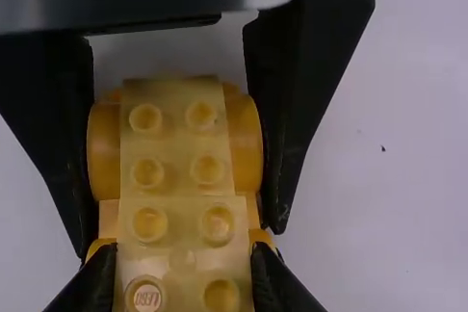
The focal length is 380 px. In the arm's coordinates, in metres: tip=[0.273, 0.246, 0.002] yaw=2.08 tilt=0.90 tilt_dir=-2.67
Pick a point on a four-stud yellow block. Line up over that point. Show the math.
Four-stud yellow block: pixel (183, 270)
Where the gripper would land: (185, 266)
Offset right in the picture ≈ -0.001 m
Offset up in the picture ≈ -0.002 m
Picture right, in the arm's axes = (cos(yaw), sin(yaw)) = (cos(2.08), sin(2.08)) = (-0.487, 0.873)
Picture up, in the arm's axes = (-sin(yaw), cos(yaw)) = (-0.873, -0.487)
Move = offset right * picture right + offset up * picture up = -0.001 * (-0.487, 0.873) + (-0.002) * (-0.873, -0.487) = (0.002, 0.000) m
New position = tip + move = (0.273, 0.246) + (0.002, 0.000) = (0.275, 0.246) m
Distance to move = sqrt(0.002^2 + 0.000^2) = 0.002 m
Lined up to begin with (within 0.02 m)? 0.002 < 0.02, so yes
